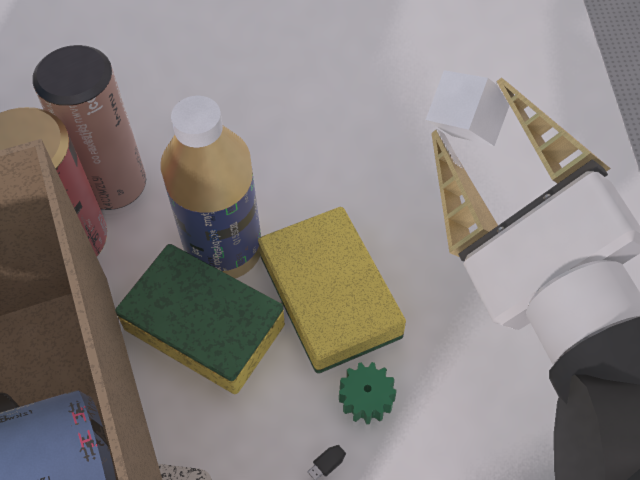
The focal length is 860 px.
Query: Camera-to-can seen at (93, 121) range? Tell me briefly.
Result: The depth at the can seen at (93, 121) is 0.582 m.
Query: Is the plug seen at (327, 462) less than 0.2 m out from the lens? (Y/N)
Result: N.
Query: From this vantage point, how far off is the sponge seen at (331, 289)? Tell me briefly.
Result: The sponge seen at (331, 289) sits 0.606 m from the camera.
Query: The spot at pixel (70, 282) is how far from the camera? Use a full sentence.
Result: The distance between the lens and the spot at pixel (70, 282) is 0.446 m.
